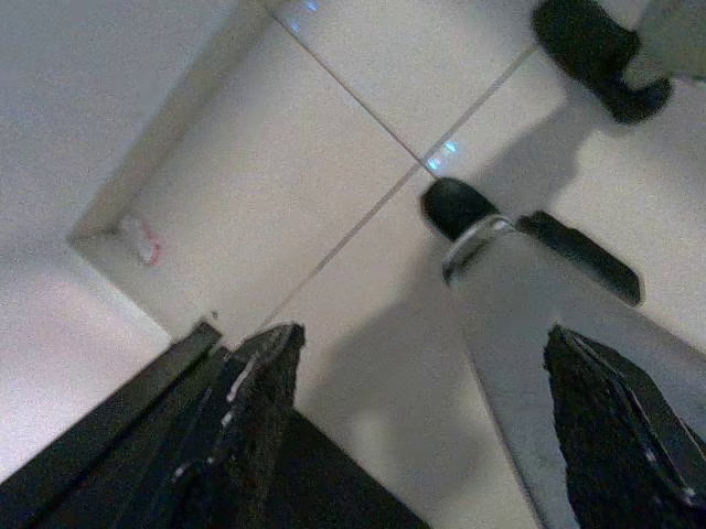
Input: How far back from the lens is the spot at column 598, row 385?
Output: 8 centimetres
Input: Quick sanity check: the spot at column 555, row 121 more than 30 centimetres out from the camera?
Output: yes
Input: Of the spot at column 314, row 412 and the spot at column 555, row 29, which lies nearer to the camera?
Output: the spot at column 555, row 29
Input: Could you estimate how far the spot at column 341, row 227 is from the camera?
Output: 63 centimetres
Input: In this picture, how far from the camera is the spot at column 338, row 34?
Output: 58 centimetres
